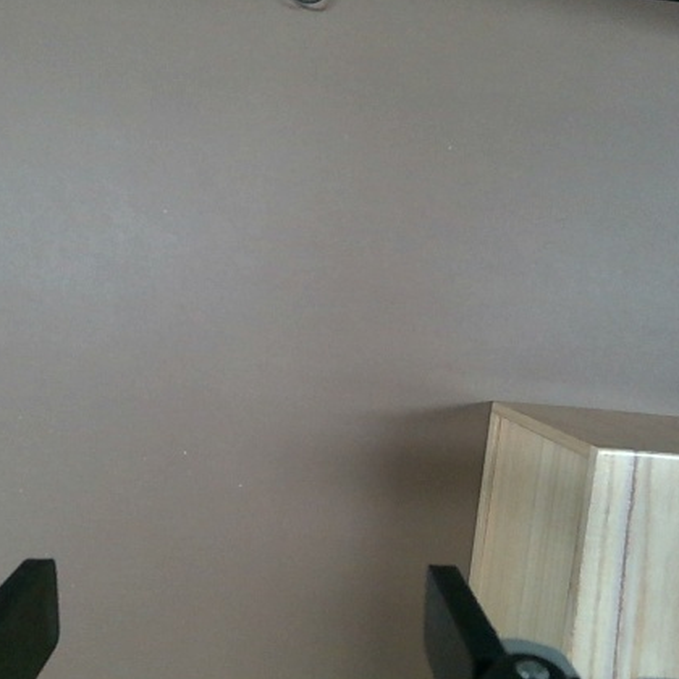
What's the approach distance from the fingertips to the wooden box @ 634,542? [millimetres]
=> Still 267 millimetres.
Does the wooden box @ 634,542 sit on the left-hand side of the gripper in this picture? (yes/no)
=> no
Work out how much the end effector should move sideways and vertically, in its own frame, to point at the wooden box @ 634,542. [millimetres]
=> It's 258 millimetres to the right and 87 millimetres down in the gripper's frame.
